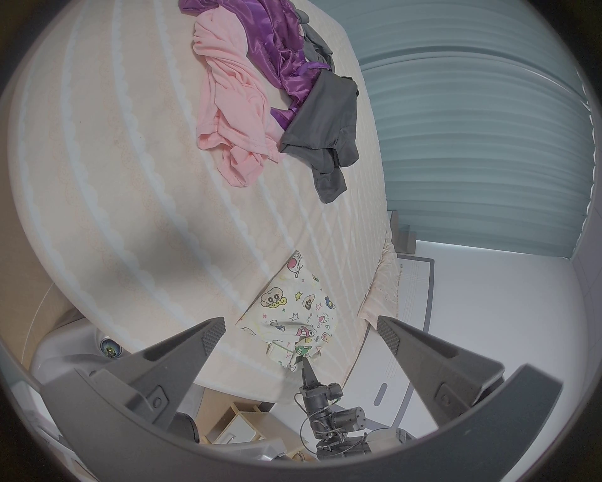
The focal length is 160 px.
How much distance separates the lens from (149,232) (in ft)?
0.487

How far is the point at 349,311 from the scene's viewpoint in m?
0.715

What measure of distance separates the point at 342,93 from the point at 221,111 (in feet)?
1.009

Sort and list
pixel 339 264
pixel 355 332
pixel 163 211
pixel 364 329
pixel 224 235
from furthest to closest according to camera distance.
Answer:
pixel 364 329, pixel 355 332, pixel 339 264, pixel 224 235, pixel 163 211

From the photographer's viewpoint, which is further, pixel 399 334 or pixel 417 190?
pixel 417 190

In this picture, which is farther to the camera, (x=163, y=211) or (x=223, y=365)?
(x=223, y=365)

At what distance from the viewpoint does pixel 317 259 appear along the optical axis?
0.439 meters

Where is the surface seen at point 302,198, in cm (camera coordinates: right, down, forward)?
(0.6, -9.8, 36.7)

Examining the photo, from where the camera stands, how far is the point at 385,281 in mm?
995

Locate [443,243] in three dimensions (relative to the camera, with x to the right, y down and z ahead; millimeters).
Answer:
(1580, 22, 1422)

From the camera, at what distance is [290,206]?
0.336 meters

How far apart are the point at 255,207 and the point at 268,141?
11.9 cm

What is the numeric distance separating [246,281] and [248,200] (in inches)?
5.41

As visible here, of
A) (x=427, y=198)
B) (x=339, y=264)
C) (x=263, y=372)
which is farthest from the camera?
(x=427, y=198)

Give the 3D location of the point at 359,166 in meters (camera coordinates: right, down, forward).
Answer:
(0.257, -0.322, 0.646)

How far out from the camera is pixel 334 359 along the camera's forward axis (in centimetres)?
65.9

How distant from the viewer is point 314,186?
0.399 m

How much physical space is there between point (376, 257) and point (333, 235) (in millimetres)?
665

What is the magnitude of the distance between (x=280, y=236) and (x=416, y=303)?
1.346 m

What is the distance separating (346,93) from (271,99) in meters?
0.198

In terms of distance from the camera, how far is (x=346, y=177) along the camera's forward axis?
0.545 metres

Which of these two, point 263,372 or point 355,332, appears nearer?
point 263,372

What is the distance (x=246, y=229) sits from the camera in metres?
0.261
